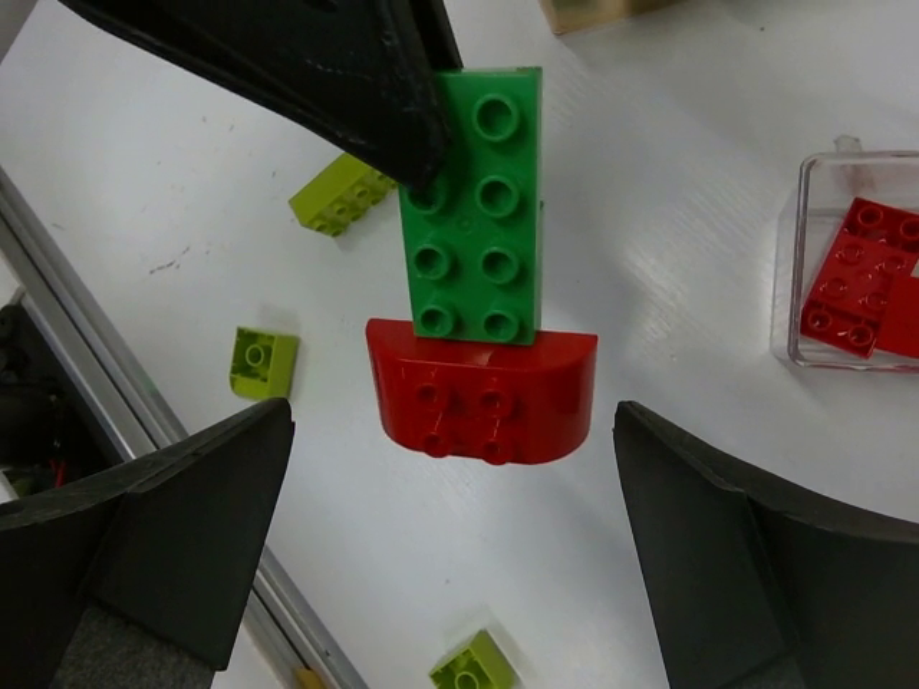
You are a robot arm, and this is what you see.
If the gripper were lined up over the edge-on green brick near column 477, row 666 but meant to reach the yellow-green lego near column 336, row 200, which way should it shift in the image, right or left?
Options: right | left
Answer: left
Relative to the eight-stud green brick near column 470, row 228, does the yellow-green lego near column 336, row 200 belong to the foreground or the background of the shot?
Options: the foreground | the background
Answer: the background
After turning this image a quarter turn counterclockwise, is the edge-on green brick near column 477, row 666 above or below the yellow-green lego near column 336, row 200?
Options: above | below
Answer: above
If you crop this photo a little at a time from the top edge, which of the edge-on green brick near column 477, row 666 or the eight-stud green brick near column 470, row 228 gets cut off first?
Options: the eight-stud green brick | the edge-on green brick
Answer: the eight-stud green brick
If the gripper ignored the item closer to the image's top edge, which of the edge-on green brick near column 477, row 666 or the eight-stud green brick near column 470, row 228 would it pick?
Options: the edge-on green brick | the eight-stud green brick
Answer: the edge-on green brick
